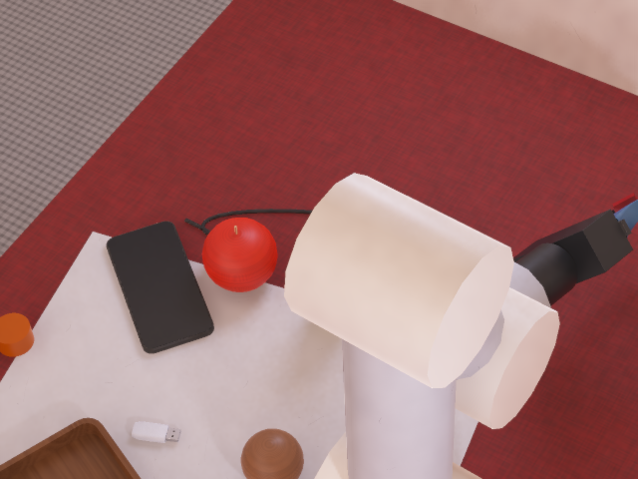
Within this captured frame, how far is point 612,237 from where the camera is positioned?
150.3cm

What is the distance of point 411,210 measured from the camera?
115.7 cm

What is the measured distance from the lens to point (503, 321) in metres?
1.356

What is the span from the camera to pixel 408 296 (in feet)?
3.668

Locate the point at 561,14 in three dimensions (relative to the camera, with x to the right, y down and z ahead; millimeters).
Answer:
(255, -237, 1785)

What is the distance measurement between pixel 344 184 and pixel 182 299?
1.732 ft

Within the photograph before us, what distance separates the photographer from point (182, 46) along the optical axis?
9.288 ft

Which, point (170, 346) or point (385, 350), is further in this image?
point (170, 346)

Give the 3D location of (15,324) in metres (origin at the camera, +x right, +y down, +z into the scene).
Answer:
(-0.294, 0.083, 1.642)

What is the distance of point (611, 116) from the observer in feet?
5.882

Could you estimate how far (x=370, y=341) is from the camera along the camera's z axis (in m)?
1.148

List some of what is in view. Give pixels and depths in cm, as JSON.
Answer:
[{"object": "phone", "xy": [159, 287], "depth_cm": 167.7}, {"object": "ball", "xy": [272, 456], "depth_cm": 149.6}]

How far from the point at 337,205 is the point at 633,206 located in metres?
0.503

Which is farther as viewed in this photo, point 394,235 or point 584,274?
point 584,274

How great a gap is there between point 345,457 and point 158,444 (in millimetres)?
256

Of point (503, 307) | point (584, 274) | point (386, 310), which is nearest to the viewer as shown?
point (386, 310)

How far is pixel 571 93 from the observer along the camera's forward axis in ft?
5.959

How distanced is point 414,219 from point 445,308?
0.240ft
